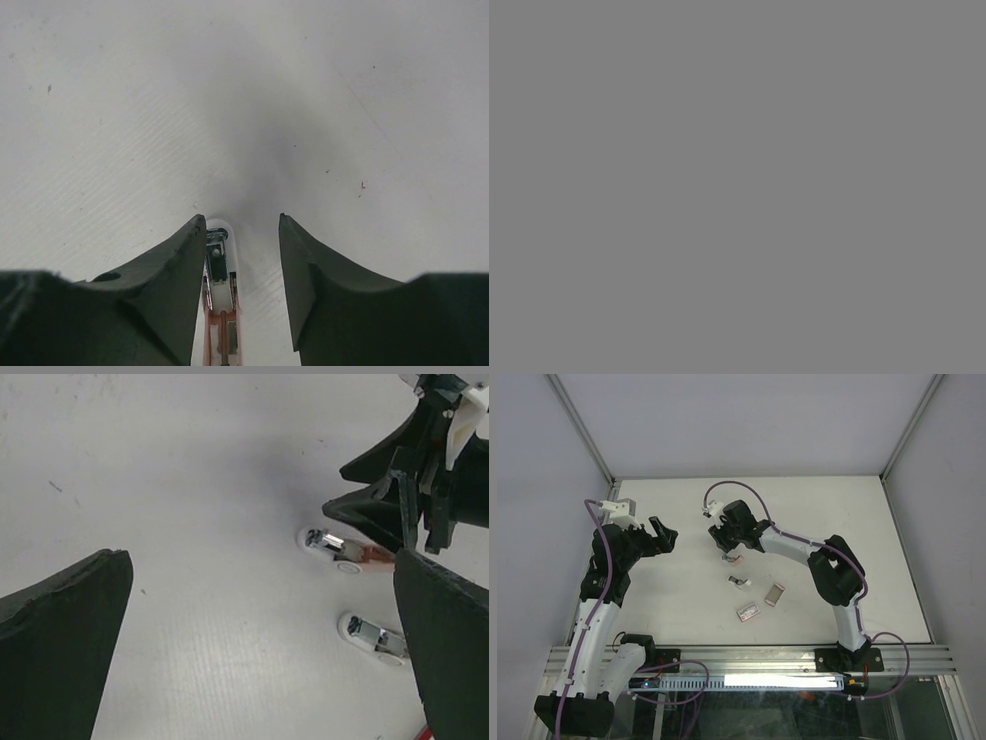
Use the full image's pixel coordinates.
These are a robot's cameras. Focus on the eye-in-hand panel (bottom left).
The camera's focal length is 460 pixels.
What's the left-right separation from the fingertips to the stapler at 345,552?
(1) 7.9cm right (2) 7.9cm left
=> 1
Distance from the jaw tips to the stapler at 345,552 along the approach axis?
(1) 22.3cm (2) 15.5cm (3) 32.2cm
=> 2
